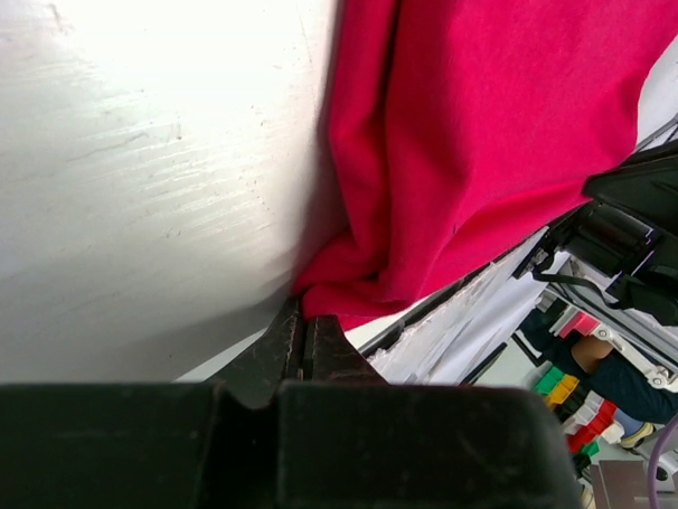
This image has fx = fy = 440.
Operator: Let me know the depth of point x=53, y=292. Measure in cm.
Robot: 8.2 cm
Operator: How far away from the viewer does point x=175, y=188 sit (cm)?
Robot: 8.7 cm
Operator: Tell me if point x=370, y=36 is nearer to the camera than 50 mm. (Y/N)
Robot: N
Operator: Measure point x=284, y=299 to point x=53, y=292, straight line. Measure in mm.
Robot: 76 mm
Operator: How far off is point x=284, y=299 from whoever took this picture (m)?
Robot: 0.148 m
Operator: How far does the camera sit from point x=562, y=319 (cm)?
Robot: 152.1 cm
